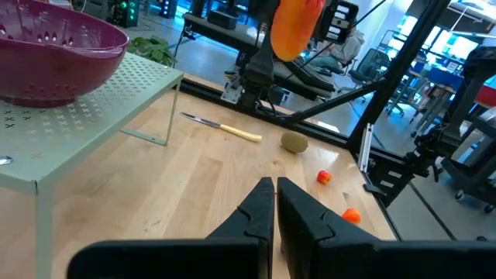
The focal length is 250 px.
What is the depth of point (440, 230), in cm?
234.4
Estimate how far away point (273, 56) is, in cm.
71.9
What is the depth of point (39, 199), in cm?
17.0
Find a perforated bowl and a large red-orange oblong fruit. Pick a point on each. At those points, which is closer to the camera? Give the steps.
Perforated bowl: pixel (63, 47), depth ≈ 17.1 cm
Large red-orange oblong fruit: pixel (297, 15), depth ≈ 27.8 cm
Comparison: 17.1 < 27.8
Answer: perforated bowl
